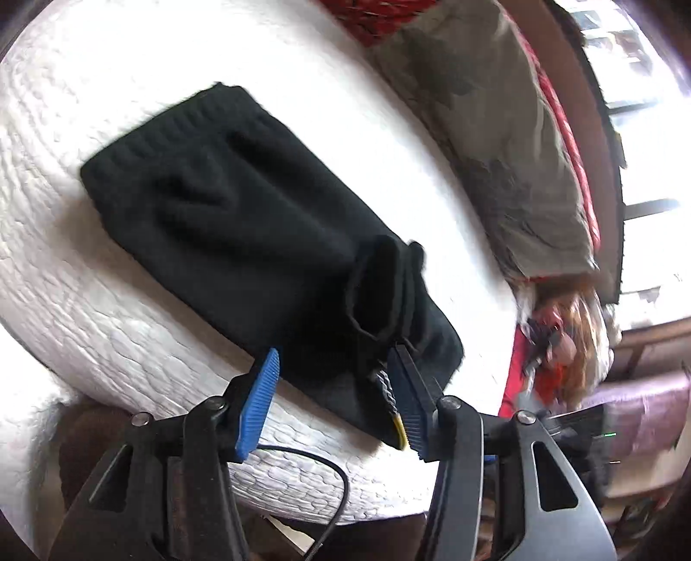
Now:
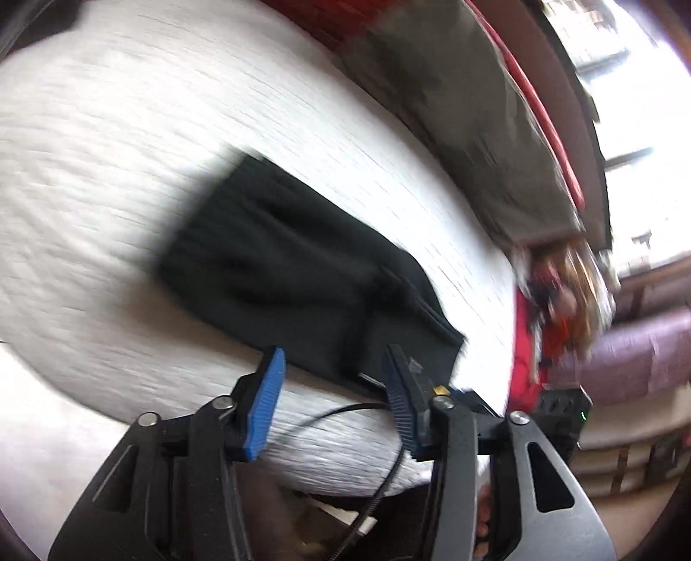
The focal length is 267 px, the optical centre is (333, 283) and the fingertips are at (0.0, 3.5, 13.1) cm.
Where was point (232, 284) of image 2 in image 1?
[173, 216]
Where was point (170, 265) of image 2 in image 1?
[103, 180]
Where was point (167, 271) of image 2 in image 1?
[96, 184]
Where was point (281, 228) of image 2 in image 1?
[251, 170]
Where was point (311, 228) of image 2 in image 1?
[287, 179]
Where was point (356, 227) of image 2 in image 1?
[345, 195]
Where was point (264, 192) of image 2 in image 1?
[239, 125]
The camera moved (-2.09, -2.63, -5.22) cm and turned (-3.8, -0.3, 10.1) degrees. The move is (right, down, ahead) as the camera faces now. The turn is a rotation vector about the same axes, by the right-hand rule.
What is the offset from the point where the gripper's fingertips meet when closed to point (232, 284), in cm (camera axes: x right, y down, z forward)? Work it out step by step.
Same point in image 1: (173, 216)
Lens distortion: too large to triangulate
Depth ≈ 16.7 cm
Right of the camera ≈ -6.6 cm
Down from the camera ≈ 0.1 cm
Offset = (right, down, depth) − fingertips = (-6.6, 0.1, 16.7) − (0.0, 3.5, 13.1) = (-6.6, -3.4, 3.6) cm
Between the fingers? no
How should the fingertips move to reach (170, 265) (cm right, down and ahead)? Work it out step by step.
Same point in image 1: (103, 180)
Lens distortion: too large to triangulate
Depth ≈ 14.1 cm
Right of the camera ≈ -9.9 cm
Down from the camera ≈ -1.1 cm
Offset = (right, down, depth) − fingertips = (-9.9, -1.1, 14.1) − (0.0, 3.5, 13.1) = (-9.9, -4.6, 1.0) cm
Between the fingers? no
